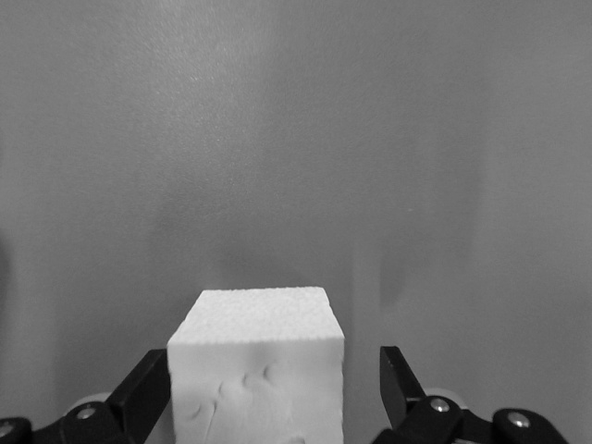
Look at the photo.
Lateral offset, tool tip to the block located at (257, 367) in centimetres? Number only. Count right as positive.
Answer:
-0.3
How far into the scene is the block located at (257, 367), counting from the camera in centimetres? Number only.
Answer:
11.7
